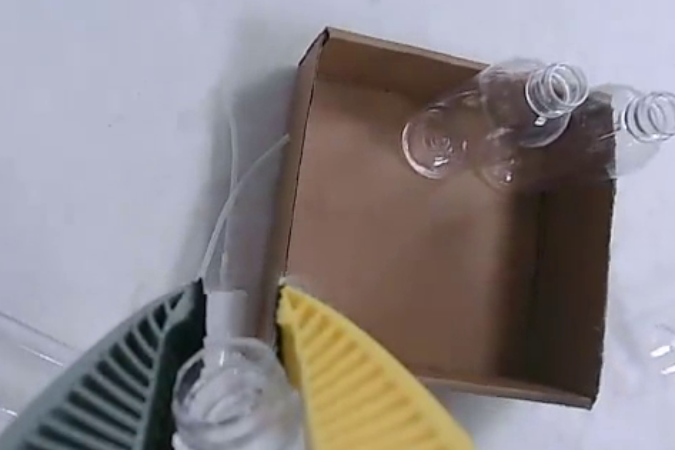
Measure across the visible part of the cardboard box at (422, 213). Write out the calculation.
Actual size ≈ 16.0 cm
Opposite edges: (279, 191), (608, 243)
Size in the image = √((608 - 279)² + (243 - 191)²) = 333 px
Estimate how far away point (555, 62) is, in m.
0.394
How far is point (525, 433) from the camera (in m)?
0.362
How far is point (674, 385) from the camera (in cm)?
38.6
